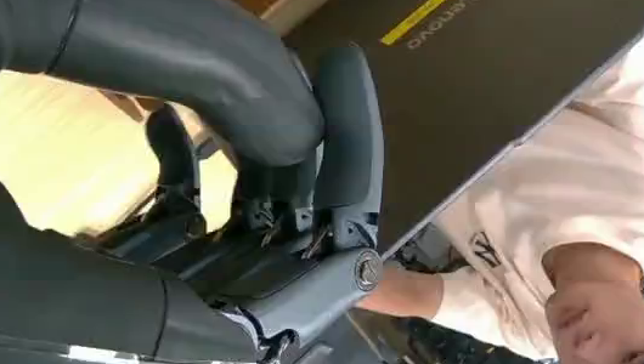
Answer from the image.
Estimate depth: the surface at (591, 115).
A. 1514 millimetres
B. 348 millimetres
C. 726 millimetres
C

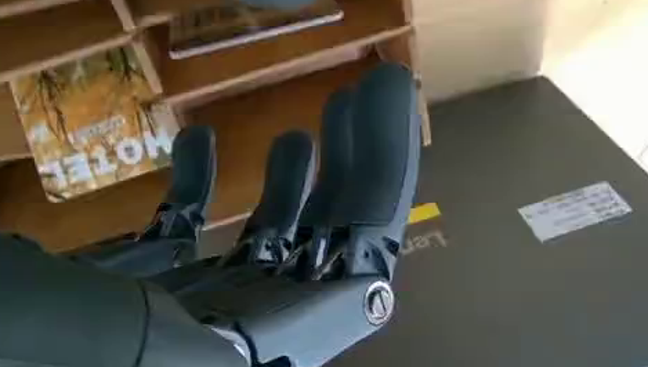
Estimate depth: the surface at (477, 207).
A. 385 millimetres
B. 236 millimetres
A

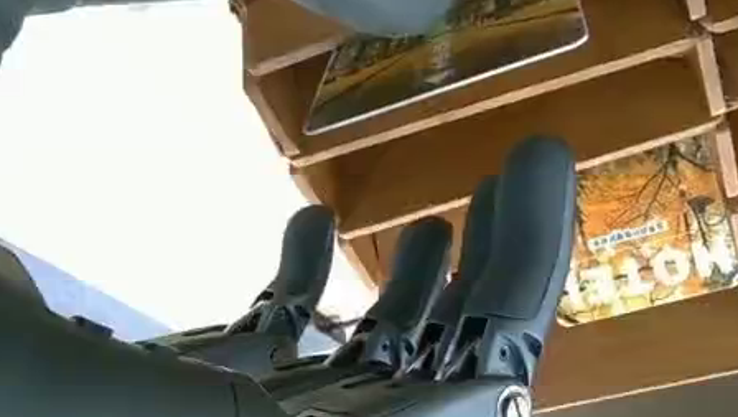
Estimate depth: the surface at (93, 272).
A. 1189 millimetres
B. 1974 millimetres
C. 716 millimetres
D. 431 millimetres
D

